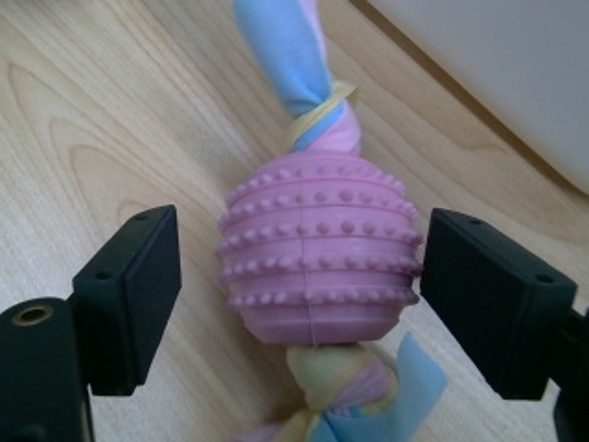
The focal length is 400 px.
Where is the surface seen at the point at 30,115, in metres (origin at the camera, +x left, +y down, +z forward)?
(0.101, -0.040, 0.145)

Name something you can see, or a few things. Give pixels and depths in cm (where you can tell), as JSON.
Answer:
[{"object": "yellow band", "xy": [324, 109]}, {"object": "table", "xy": [17, 139], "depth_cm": 14.2}, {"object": "pink ball toy", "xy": [319, 249], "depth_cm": 7.9}]

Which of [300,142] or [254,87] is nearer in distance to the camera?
[300,142]

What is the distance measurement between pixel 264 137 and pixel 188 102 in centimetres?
3.3

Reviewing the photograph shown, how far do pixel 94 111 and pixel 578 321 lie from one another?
0.159 meters

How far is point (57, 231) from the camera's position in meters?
0.135

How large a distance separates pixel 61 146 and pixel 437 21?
146mm

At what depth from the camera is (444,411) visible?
0.136 m

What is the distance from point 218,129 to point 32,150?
6.9 cm

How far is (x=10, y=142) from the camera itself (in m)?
0.142

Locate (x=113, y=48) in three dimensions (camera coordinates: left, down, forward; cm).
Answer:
(7.4, -7.1, 15.8)

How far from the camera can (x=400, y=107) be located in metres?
0.167

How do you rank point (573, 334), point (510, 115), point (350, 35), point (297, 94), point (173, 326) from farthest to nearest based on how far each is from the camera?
point (350, 35) → point (510, 115) → point (173, 326) → point (297, 94) → point (573, 334)

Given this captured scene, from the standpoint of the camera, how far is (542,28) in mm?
123

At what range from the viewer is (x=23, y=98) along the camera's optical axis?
5.78 inches

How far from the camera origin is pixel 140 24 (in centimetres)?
16.3

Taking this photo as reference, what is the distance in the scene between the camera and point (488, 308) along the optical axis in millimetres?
78

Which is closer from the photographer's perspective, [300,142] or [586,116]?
[300,142]
